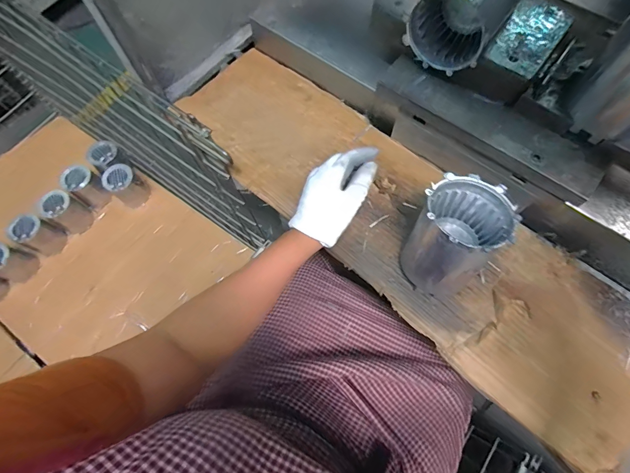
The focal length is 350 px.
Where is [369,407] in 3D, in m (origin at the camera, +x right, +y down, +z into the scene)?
(0.083, 0.264, 0.543)

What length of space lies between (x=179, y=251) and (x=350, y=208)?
29.78 inches

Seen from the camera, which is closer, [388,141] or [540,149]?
[540,149]

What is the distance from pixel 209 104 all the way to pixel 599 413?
2.196ft

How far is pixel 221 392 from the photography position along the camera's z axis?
459mm

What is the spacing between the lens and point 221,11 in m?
0.616

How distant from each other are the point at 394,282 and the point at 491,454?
0.542m

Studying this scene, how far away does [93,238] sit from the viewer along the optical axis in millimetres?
1069

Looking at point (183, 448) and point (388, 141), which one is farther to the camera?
point (388, 141)

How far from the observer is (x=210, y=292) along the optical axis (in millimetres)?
414

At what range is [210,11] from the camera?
1.967 feet

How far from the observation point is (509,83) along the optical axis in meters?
0.404

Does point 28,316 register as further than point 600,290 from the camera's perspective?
Yes

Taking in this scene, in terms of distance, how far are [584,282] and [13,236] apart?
1264 mm

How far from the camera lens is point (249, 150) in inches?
21.00

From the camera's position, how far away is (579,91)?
1.258 ft

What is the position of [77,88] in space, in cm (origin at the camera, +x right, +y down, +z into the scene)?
(-79.5, -49.6, 117.6)

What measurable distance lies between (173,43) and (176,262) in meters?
0.634

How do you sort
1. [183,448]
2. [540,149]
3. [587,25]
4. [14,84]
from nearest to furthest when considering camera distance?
[183,448]
[540,149]
[587,25]
[14,84]

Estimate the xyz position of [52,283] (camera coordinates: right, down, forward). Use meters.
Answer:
(-0.764, 0.136, 1.025)

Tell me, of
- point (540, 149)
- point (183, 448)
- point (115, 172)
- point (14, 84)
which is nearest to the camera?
point (183, 448)

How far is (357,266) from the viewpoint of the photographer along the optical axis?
1.531 ft

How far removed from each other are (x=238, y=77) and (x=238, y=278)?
36.7cm
